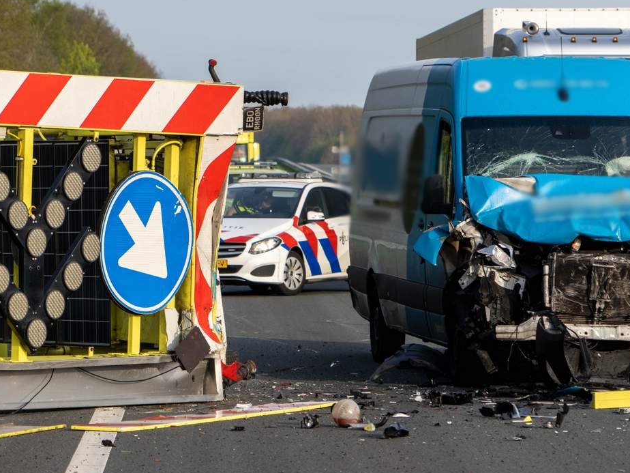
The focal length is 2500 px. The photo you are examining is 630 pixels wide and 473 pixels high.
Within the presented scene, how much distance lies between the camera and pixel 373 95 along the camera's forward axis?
2225 cm

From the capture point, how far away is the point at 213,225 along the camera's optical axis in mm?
16632

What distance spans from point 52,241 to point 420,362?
14.4 feet

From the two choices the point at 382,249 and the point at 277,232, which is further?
the point at 277,232

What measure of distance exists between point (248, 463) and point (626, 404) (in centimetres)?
419

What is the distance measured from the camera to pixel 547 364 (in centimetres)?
1664

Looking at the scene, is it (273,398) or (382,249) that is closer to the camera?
(273,398)

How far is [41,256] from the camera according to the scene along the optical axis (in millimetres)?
15799

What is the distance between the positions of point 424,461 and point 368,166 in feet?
11.6

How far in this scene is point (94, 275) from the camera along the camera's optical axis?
16093 millimetres

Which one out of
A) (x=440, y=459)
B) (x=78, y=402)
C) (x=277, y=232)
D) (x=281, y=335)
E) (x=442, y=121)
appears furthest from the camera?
(x=277, y=232)

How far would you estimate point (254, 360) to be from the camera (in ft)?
72.7

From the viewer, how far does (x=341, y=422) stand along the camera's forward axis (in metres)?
15.0

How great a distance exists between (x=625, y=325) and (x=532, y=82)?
3009mm

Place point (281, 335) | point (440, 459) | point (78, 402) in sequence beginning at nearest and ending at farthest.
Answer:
point (440, 459) → point (78, 402) → point (281, 335)

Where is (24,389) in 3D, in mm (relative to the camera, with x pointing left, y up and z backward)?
(1788, -941, -15433)

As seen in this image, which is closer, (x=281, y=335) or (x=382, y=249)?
(x=382, y=249)

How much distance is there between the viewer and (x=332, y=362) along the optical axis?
22109mm

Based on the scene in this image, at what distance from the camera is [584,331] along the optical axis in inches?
655

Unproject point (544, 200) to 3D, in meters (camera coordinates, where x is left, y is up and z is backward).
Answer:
(-1.56, 0.25, -17.02)

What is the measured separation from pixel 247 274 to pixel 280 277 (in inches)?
21.2

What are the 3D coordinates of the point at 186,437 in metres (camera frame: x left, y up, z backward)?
(0.74, -1.15, -14.31)

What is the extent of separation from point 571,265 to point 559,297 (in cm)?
24
